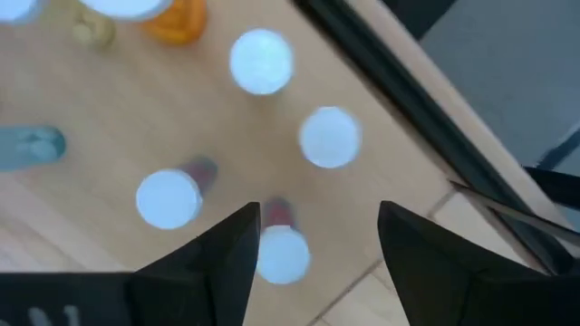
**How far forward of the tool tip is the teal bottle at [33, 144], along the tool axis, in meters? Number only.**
0.057

